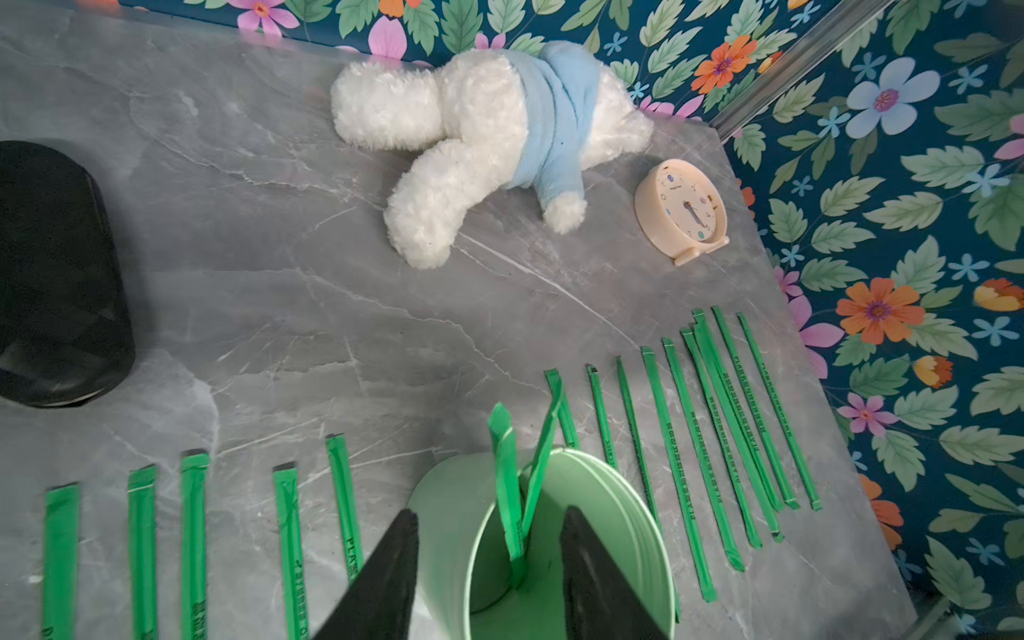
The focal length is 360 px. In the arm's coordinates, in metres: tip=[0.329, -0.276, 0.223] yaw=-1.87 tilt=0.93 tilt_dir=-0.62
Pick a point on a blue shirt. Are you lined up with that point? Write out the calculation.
Blue shirt: at (546, 120)
Spot straight below the gripper: (392, 498)
Offset right in the image ~ 0.089 m
Offset up in the image ~ 0.287 m
Image right, in the arm's axes = (cos(yaw), sin(yaw)) = (cos(-1.87), sin(-1.87)) = (-0.295, -0.956)
Image up, in the arm's axes = (-sin(yaw), cos(yaw)) = (0.956, -0.295)
Move = offset right * image right + offset up * image up = 0.089 * (-0.295, -0.956) + 0.287 * (0.956, -0.295) = (0.248, -0.170) m
New position = tip + move = (0.329, -0.276) + (0.248, -0.170) = (0.577, -0.446) m
Length of the move = sqrt(0.248**2 + (-0.170)**2) = 0.301 m
Lined up (within 0.02 m)? 0.301 >= 0.02, so no
